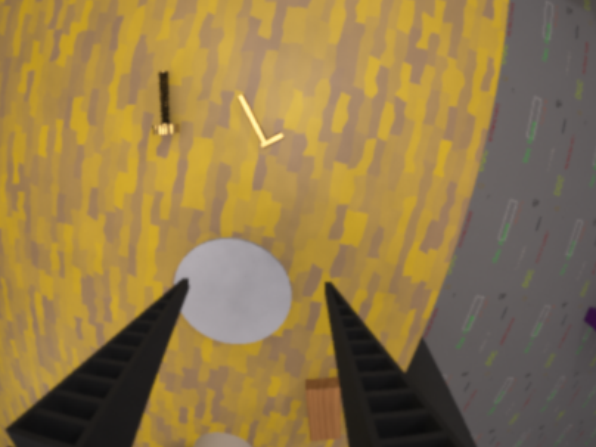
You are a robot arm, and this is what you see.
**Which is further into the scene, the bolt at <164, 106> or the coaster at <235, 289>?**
The coaster.

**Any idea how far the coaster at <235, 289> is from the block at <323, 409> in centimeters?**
~14 centimetres.

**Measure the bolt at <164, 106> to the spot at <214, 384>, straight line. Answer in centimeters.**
~24 centimetres.

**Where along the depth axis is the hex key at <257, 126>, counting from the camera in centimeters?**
~24 centimetres.

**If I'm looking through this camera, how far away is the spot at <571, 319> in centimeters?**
~126 centimetres.

